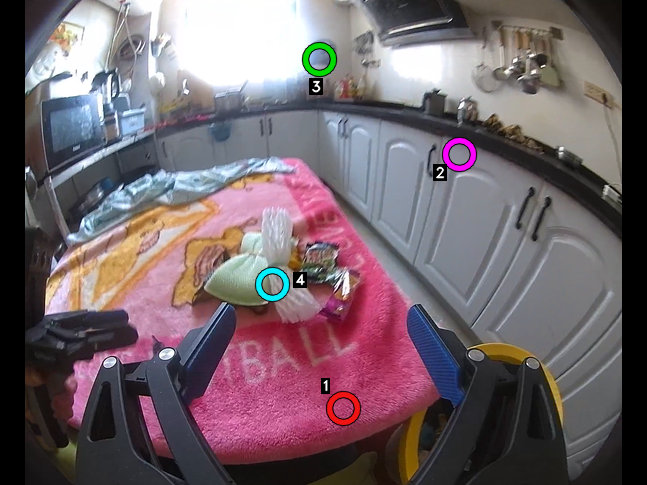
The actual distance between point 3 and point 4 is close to 2.368 m.
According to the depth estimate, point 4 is 0.250 m from the camera.
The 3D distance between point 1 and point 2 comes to 0.750 m.
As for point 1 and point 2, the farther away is point 2.
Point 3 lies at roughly 1.699 m from the camera.
